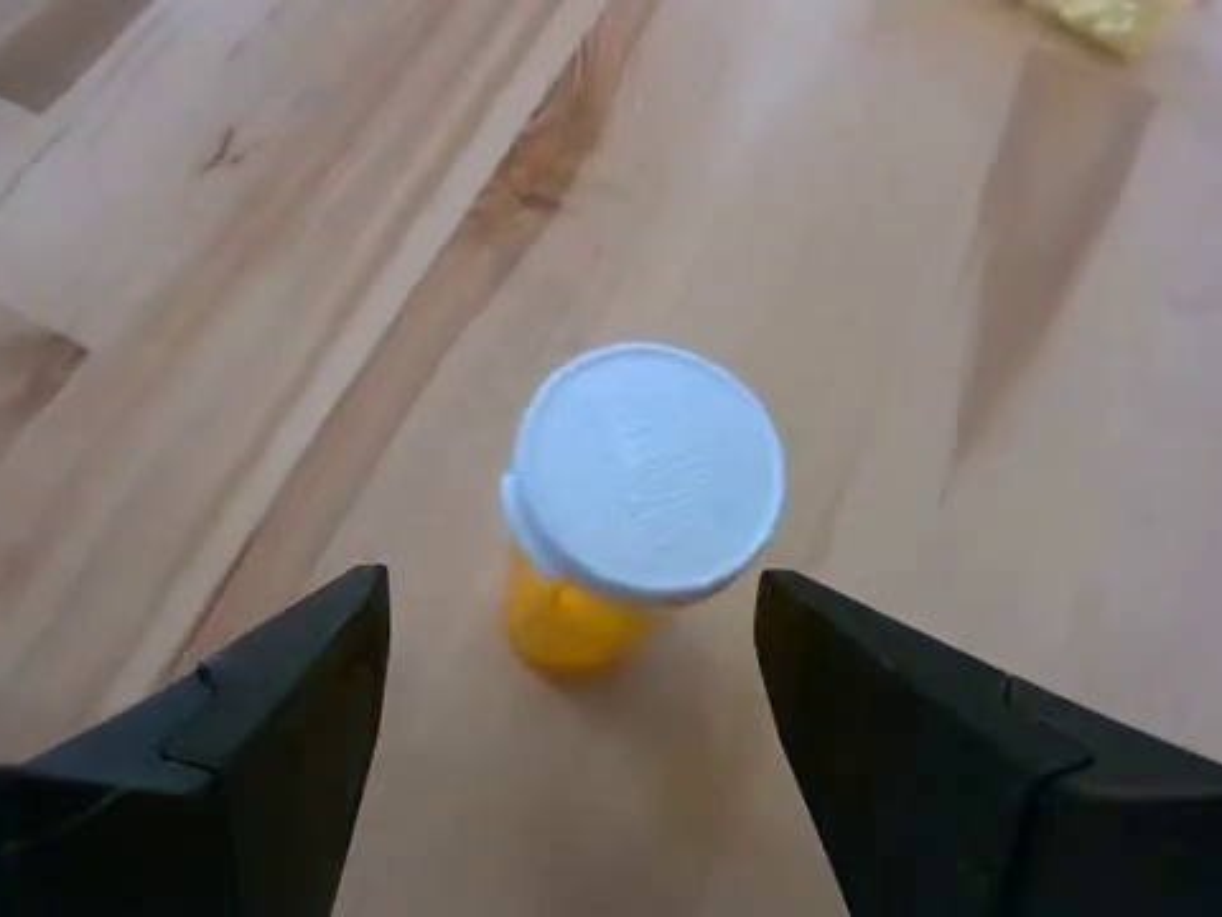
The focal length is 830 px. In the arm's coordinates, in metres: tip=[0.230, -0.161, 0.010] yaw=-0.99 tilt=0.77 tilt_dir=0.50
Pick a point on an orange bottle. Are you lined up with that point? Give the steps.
Orange bottle: pixel (625, 518)
Spot straight below the gripper: (590, 608)
Error right in the picture ≈ -0.003 m
Error up in the picture ≈ -0.001 m
Picture right, in the arm's axes = (cos(yaw), sin(yaw)) = (cos(-0.99), sin(-0.99)) = (0.549, -0.836)
Picture up, in the arm's axes = (-sin(yaw), cos(yaw)) = (0.836, 0.549)
Move = error right * picture right + error up * picture up = -0.003 * (0.549, -0.836) + (-0.001) * (0.836, 0.549) = (-0.002, 0.002) m
Goal = tip + move = (0.230, -0.161) + (-0.002, 0.002) = (0.228, -0.159) m
Length of the move = sqrt((-0.002)^2 + 0.002^2) = 0.003 m
Lined up (within 0.02 m)? 0.003 < 0.02, so yes
